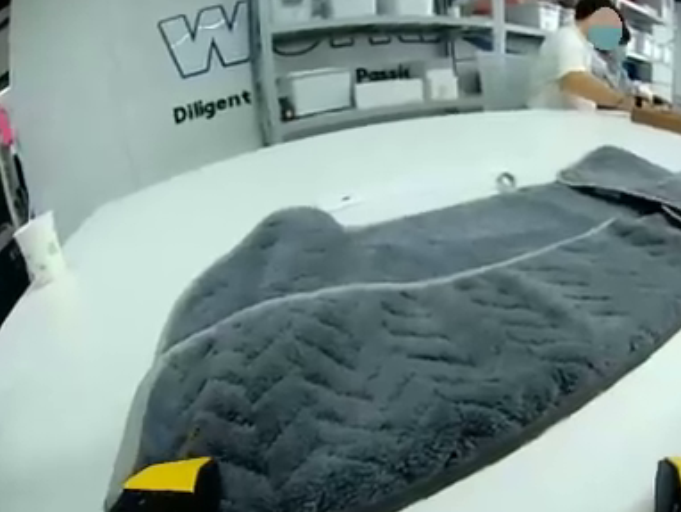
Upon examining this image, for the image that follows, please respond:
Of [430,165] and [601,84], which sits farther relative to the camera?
[601,84]

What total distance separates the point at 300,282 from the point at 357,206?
0.592ft

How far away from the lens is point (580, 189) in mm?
338

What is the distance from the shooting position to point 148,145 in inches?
87.66

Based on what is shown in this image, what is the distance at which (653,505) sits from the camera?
0.07 m

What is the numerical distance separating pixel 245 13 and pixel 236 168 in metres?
2.07

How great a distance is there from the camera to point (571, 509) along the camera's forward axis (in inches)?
3.44

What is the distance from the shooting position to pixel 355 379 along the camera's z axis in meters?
0.15

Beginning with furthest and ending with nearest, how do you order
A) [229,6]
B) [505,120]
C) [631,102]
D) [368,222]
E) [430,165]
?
[229,6]
[631,102]
[505,120]
[430,165]
[368,222]

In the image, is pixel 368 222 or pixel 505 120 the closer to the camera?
pixel 368 222

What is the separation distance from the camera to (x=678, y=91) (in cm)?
303.6

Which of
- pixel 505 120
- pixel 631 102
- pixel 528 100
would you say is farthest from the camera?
pixel 528 100

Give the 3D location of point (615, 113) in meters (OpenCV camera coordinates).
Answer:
(1.047, -0.623, 1.145)

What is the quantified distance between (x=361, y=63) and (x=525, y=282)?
2.73 m

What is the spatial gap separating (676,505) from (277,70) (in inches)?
107.45

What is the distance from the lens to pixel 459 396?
135 millimetres

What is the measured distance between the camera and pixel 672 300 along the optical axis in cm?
15.6

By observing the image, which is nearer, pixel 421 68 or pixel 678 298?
pixel 678 298

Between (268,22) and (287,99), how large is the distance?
55.9 cm

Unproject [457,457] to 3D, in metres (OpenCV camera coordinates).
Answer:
(0.039, 0.071, 0.116)

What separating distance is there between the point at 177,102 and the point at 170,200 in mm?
2008

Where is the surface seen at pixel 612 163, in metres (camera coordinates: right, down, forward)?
(0.316, -0.124, 0.361)

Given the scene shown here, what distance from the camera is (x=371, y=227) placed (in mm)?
323
